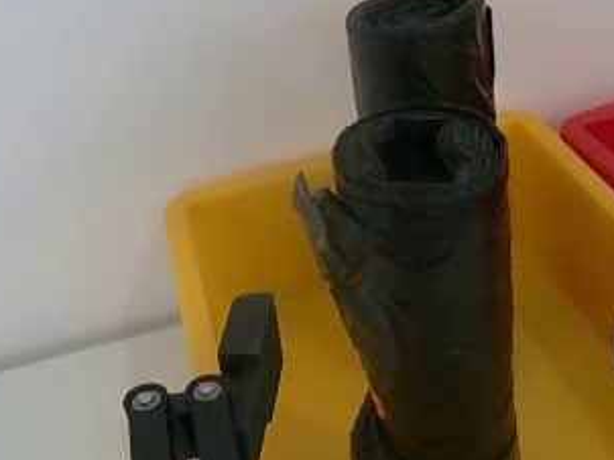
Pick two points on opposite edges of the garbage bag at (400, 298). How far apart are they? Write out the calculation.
Physical size ~ 4.3 cm
Edges: (335, 301), (510, 295)
Size in pixels = sqrt((510 - 335)**2 + (301 - 295)**2) = 175 px
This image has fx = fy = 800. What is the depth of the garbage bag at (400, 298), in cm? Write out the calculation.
Distance = focal length * physical size / size in pixels = 800 * 4.3 / 175 = 19.7 cm
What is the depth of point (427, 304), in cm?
18.4
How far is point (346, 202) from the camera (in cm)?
17.7
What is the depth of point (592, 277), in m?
0.354
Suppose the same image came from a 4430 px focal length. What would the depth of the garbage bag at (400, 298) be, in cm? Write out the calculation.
Distance = focal length * physical size / size in pixels = 4430 * 4.3 / 175 = 108.9 cm
